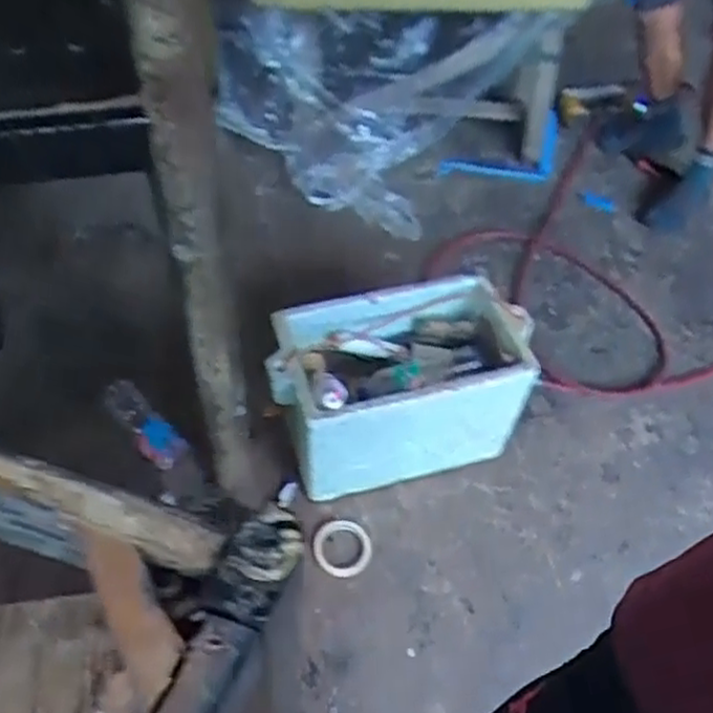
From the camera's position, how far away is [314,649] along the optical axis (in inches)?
48.61

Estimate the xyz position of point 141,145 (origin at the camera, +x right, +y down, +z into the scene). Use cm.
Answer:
(-25.8, -25.3, 91.3)

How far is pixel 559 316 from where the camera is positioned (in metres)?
1.64

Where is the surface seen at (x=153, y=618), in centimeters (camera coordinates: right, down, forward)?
(-8.7, 11.2, 32.7)

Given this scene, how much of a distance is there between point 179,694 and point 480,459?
116.4 centimetres

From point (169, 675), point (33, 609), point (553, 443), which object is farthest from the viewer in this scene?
point (553, 443)

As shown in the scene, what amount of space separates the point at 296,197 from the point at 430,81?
451 mm

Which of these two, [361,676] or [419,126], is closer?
[361,676]

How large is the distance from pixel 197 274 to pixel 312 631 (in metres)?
0.63

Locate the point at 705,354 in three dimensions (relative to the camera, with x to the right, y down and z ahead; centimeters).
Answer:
(75.4, -0.3, 165.1)

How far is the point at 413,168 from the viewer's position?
194.5 cm

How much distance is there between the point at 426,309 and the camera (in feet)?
4.51

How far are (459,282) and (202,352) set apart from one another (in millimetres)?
523

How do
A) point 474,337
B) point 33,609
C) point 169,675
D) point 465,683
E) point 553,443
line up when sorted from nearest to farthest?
point 169,675 → point 33,609 → point 465,683 → point 474,337 → point 553,443

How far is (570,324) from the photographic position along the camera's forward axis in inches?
65.01

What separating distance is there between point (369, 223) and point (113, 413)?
0.72 metres

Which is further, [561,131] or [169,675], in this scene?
[561,131]

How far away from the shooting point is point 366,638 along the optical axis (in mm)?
1263

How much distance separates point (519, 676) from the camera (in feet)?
4.01

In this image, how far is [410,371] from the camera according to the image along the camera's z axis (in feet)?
4.13

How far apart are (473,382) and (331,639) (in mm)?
480

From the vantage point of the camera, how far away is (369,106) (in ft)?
6.27

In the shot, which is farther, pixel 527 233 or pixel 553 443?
pixel 527 233
